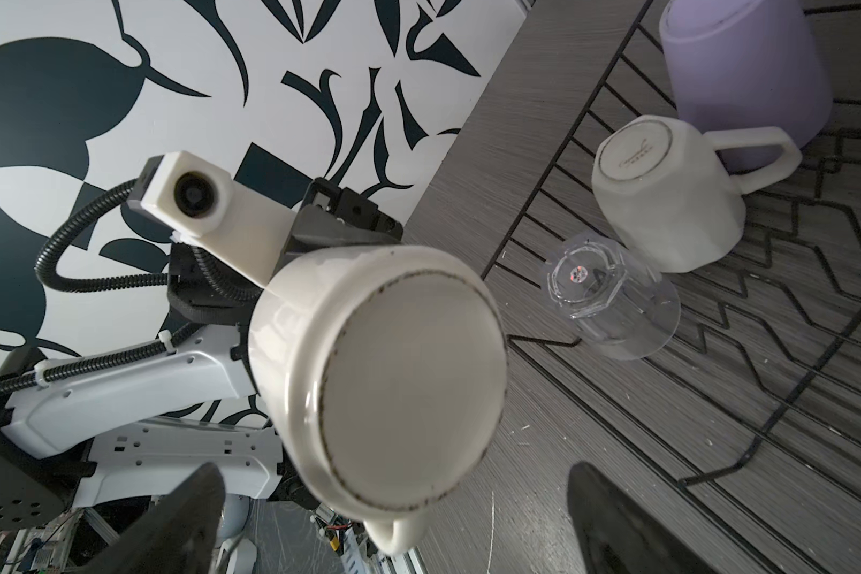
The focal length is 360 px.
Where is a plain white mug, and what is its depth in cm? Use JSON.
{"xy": [668, 196], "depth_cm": 23.5}
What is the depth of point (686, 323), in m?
0.302
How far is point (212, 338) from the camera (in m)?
0.316
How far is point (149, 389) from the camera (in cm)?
30.8
